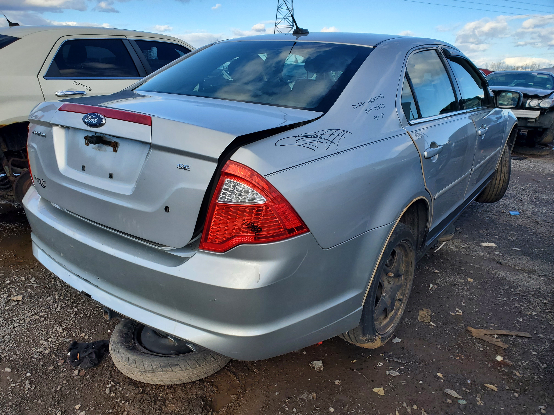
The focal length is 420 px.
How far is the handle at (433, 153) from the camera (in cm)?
190.2
